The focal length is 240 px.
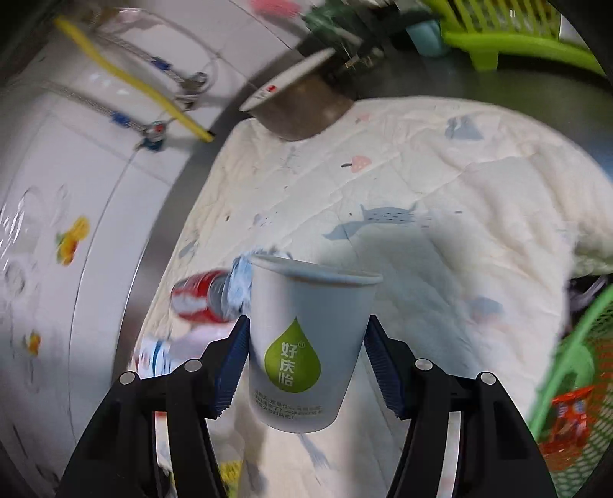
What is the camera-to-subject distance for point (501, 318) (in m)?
0.11

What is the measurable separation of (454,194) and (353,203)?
10.2cm

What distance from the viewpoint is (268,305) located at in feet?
0.33

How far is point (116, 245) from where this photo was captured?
340 millimetres

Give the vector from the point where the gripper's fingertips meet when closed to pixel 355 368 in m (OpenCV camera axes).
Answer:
(0.038, 0.048, 0.038)

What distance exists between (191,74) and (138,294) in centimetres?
45.9

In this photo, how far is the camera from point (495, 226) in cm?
12.7

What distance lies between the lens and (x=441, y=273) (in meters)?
0.15

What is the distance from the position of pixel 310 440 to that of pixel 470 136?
0.32 metres

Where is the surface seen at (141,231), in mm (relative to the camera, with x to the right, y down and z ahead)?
(-317, -56, 373)

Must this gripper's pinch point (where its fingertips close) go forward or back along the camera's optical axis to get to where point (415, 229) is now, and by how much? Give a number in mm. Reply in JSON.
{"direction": "forward", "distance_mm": 47}

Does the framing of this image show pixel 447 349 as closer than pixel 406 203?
Yes

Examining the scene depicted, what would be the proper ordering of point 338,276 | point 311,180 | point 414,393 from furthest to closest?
point 311,180, point 338,276, point 414,393

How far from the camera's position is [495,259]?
0.12m

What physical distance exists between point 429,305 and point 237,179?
0.41 metres

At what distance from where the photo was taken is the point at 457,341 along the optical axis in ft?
0.41

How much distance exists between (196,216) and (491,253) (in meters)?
0.46

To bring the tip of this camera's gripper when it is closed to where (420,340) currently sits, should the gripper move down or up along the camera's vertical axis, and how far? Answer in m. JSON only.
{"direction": "down", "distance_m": 0.019}

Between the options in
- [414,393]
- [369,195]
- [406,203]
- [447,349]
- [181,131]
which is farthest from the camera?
[181,131]

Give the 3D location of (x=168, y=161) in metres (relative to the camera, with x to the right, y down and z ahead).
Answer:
(-0.274, -0.197, 0.382)

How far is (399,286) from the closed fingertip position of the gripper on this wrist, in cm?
8.3

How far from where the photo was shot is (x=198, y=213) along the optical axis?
1.376 feet

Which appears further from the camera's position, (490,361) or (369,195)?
(369,195)

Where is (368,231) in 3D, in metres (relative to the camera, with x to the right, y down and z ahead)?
(0.057, -0.026, 0.207)

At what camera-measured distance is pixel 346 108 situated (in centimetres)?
30.5

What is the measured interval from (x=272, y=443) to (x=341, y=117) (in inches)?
16.90
